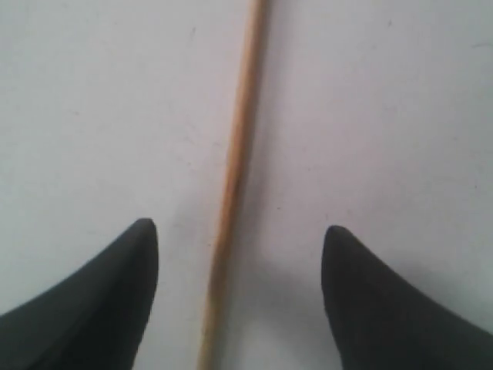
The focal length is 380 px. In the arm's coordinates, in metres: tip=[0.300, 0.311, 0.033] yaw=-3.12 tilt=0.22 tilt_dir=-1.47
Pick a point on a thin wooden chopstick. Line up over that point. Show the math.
Thin wooden chopstick: at (245, 92)
Spot straight below the gripper: (244, 239)
Gap right in the image ≈ -0.001 m
Gap up in the image ≈ 0.057 m
Image right, in the arm's axes = (cos(yaw), sin(yaw)) = (cos(-3.12), sin(-3.12)) = (-1.000, -0.022)
Image up, in the arm's axes = (-sin(yaw), cos(yaw)) = (0.022, -1.000)
Move = gap right × image right + gap up × image up = -0.001 × (-1.000, -0.022) + 0.057 × (0.022, -1.000) = (0.002, -0.057) m
Goal = tip + move = (0.300, 0.311) + (0.002, -0.057) = (0.302, 0.254) m
Distance to move = √(0.002² + (-0.057)²) = 0.057 m
Lined up before moving (within 0.02 m)? 0.057 ≥ 0.02, so no
